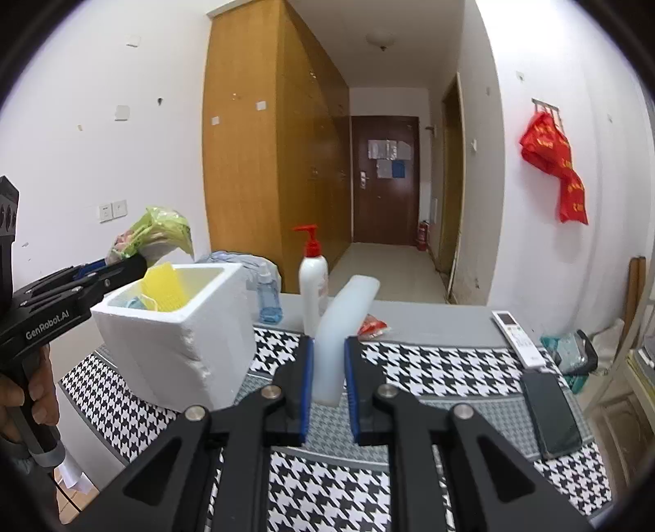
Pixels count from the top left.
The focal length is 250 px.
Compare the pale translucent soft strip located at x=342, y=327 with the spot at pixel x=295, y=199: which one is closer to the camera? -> pale translucent soft strip located at x=342, y=327
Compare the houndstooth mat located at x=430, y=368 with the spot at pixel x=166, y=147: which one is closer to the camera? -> houndstooth mat located at x=430, y=368
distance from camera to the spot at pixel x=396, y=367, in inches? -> 14.5
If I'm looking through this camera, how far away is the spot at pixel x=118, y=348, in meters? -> 0.231
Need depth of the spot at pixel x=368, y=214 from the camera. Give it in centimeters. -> 381.0
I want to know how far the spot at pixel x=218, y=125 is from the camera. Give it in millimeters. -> 1335
